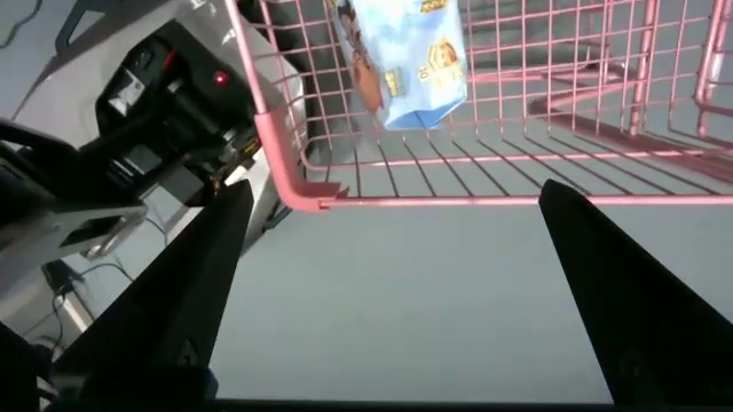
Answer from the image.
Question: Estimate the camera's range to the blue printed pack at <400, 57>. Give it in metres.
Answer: 0.256

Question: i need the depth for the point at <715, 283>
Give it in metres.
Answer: 1.110

